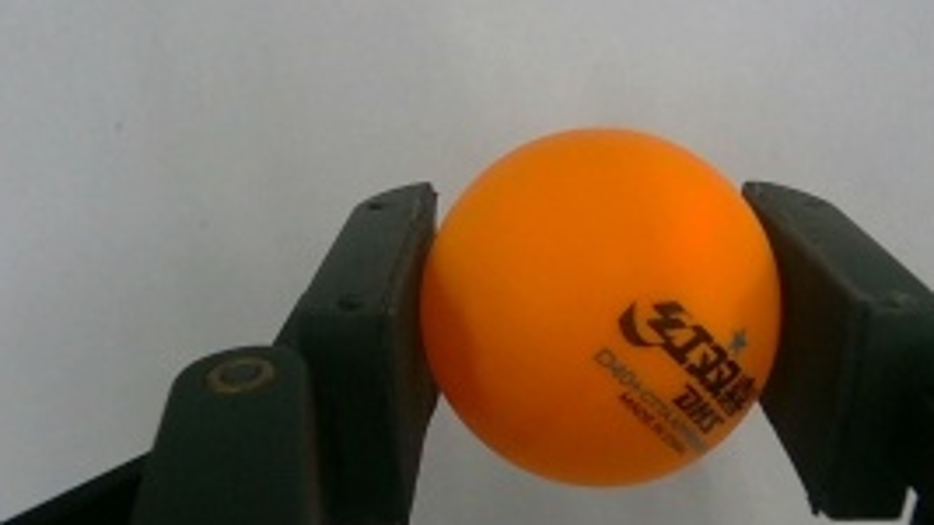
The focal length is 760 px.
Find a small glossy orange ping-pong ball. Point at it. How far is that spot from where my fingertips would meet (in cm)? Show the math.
Where the fingertips would meet: at (594, 306), depth ~ 11.2 cm
Small glossy orange ping-pong ball: at (603, 288), depth ~ 8.3 cm
Ahead = object depth - fingertip depth = 8.3 - 11.2 = -2.9 cm
Right of the fingertips ~ -0.1 cm
Down from the fingertips ~ -0.4 cm
Straight-line distance = sqrt(ahead**2 + right**2 + down**2) = sqrt((-2.9)**2 + (-0.1)**2 + (-0.4)**2) = 2.9 cm
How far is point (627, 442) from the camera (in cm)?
8.6
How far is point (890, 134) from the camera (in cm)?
15.0
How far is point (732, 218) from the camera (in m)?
0.09
